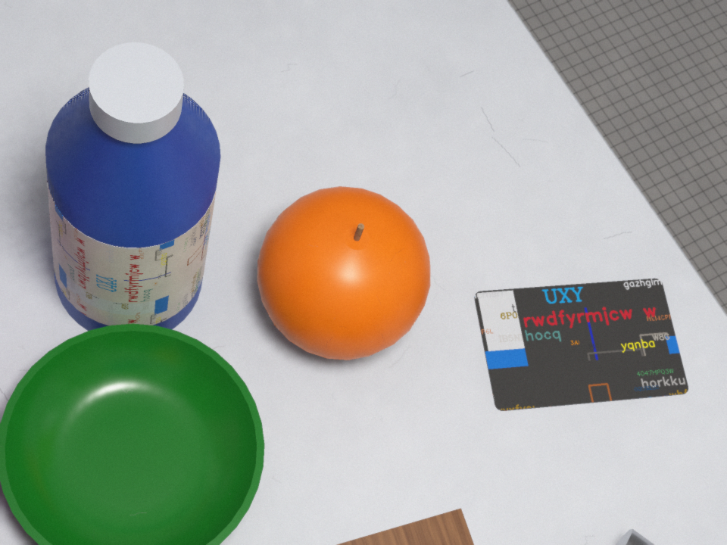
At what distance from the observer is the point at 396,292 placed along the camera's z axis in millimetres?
545

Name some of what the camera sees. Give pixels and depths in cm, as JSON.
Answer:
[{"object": "card", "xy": [579, 344], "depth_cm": 61.0}]

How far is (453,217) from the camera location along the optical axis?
2.054ft

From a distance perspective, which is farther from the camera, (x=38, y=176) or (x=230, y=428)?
(x=38, y=176)

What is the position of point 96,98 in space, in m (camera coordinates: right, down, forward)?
(-0.084, -0.055, 0.452)

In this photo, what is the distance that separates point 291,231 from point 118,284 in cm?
6.9

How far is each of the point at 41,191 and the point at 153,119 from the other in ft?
0.534

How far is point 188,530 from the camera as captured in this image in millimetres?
542

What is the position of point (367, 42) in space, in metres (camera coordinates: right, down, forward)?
(0.002, -0.105, 0.657)

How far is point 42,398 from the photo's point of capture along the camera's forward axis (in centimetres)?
55.0

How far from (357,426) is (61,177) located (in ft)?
0.548

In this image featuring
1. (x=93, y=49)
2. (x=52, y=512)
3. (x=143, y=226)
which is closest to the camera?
(x=143, y=226)

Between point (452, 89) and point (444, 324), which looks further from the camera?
point (452, 89)

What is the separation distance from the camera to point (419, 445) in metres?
0.580

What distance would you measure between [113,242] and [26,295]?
9.9 centimetres

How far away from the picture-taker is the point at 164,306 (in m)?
0.554

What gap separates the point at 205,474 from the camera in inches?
21.88

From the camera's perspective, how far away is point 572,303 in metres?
0.617
